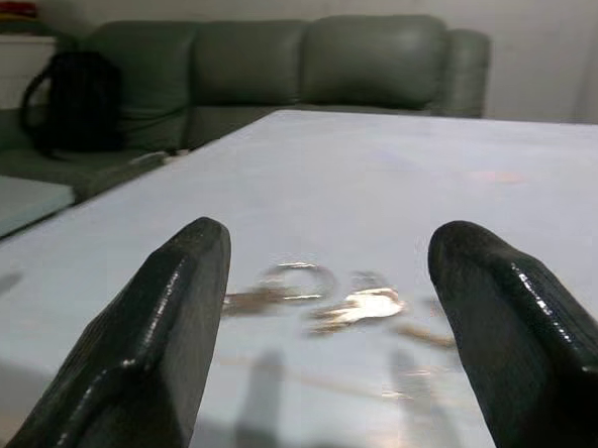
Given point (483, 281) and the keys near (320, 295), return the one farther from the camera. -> the keys near (320, 295)
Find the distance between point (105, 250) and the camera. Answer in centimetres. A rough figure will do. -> 30 cm
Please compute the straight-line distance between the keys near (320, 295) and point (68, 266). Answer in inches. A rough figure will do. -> 7 in
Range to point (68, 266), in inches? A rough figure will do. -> 11 in
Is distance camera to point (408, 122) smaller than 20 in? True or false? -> false
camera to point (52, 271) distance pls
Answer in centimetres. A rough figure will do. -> 27 cm
